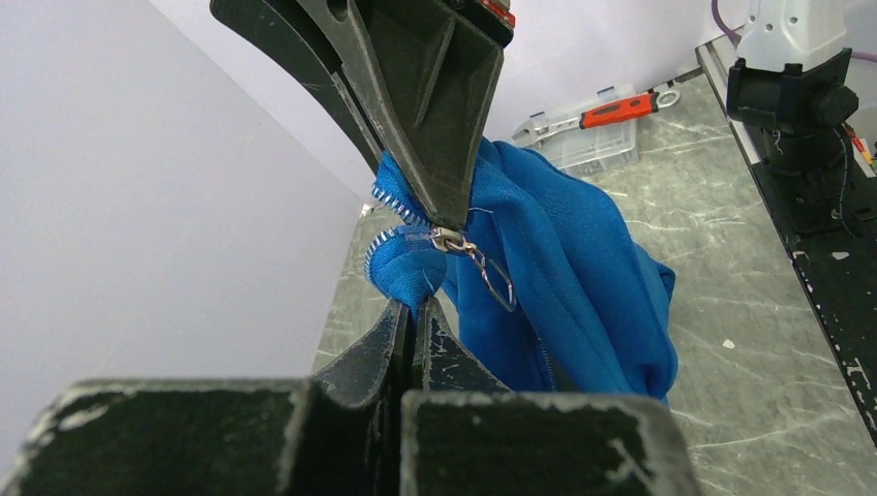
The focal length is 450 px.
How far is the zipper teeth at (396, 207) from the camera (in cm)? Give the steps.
Actual size ≈ 2.0 cm
Endpoints: (372, 190), (422, 226)
Size in pixels = √((422 − 372)² + (226 − 190)²) = 62 px
Depth = focal length × actual size / size in pixels = 450 × 2.0 / 62 = 14.5 cm
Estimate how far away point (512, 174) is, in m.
0.18
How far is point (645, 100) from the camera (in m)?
0.61
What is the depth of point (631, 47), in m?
0.69
